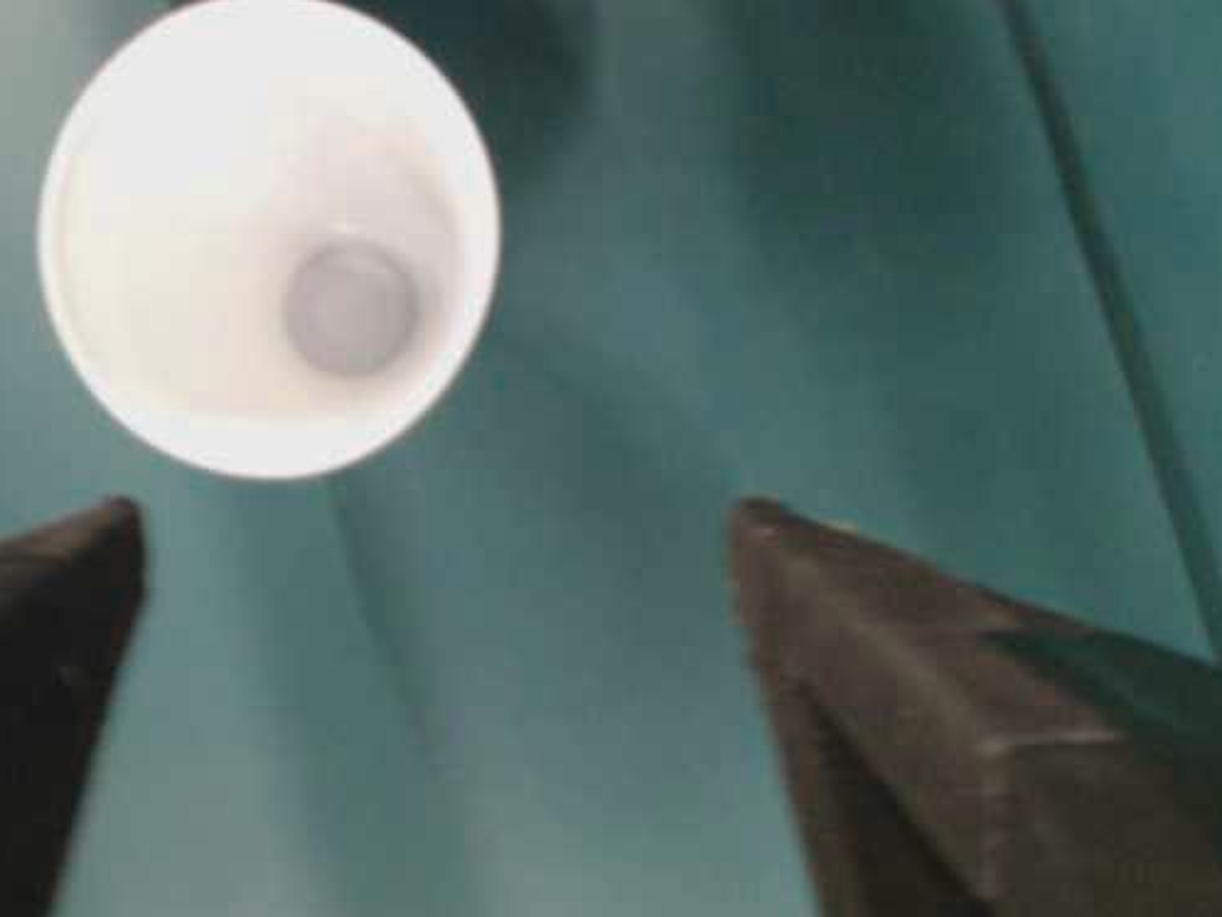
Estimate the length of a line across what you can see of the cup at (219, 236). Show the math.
Actual size ≈ 8.0 cm
Edges: (38, 236), (500, 236)
Size in the image = 500 − 38 = 462 px
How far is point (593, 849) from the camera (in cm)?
32.2
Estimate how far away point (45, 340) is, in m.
0.34
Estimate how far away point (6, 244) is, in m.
0.34
